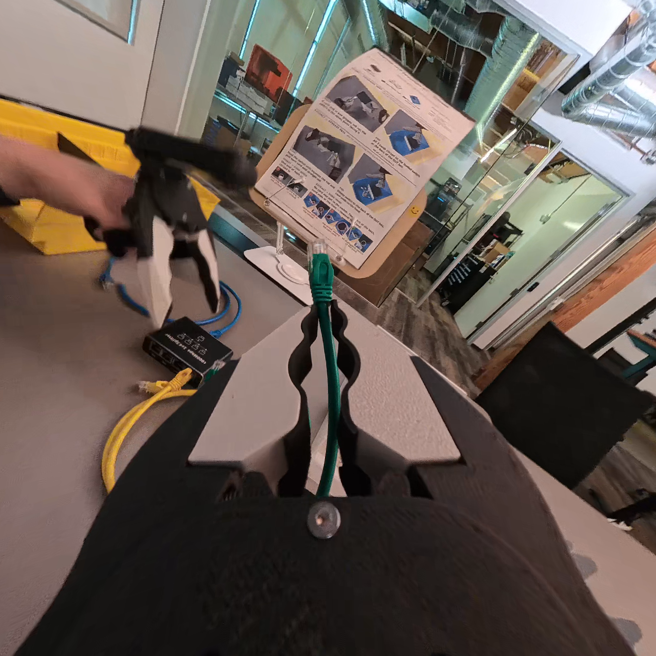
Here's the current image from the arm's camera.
(1) What's the camera depth reading for pixel (563, 125)? Tell me briefly.
Solution: Looks like 297 cm.
(2) Estimate the camera's range to pixel (533, 135). Answer in a sentence.
Solution: That's 368 cm.
(3) Tell me how far into the scene pixel (353, 362) sits, measured from the camera. Tell me briefly.
Solution: 10 cm.
(4) At what distance from the camera does pixel (39, 385) appear? Tell me briefly.
Solution: Estimated at 25 cm.
(5) Need the farther of pixel (614, 655) and pixel (165, 349) from the camera. Answer in a sentence.
Solution: Pixel (165, 349) lies farther out.
(6) How far off is pixel (39, 385) from pixel (614, 655)? Tell me briefly.
Solution: About 37 cm apart.
(7) Report the depth value at pixel (272, 37). Tell me briefly.
Solution: 370 cm or so.
